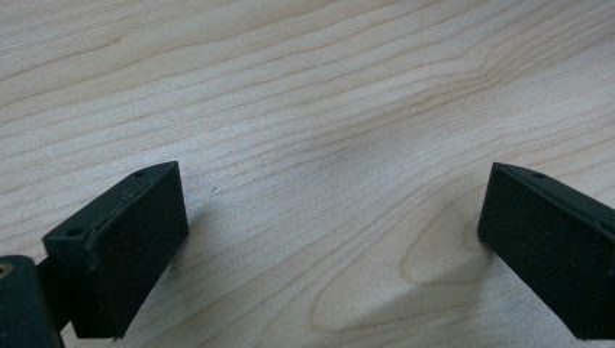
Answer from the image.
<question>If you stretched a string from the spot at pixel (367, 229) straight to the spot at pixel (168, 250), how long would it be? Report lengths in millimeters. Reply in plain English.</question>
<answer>The real-world distance between the spot at pixel (367, 229) and the spot at pixel (168, 250) is approximately 56 millimeters.</answer>
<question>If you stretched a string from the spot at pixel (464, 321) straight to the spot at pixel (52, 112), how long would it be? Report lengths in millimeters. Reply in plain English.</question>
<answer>The real-world distance between the spot at pixel (464, 321) and the spot at pixel (52, 112) is approximately 152 millimeters.</answer>
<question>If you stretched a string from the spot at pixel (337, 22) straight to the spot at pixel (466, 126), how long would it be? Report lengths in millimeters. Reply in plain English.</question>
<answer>The real-world distance between the spot at pixel (337, 22) and the spot at pixel (466, 126) is approximately 68 millimeters.</answer>
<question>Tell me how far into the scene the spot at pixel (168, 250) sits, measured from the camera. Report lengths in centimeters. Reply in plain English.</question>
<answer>The depth of the spot at pixel (168, 250) is 7.5 centimeters.</answer>
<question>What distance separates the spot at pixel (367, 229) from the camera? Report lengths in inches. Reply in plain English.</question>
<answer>The spot at pixel (367, 229) sits 3.8 inches from the camera.</answer>
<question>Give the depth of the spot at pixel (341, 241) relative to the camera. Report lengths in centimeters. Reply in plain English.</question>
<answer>The camera sees the spot at pixel (341, 241) at a depth of 9.5 centimeters.</answer>
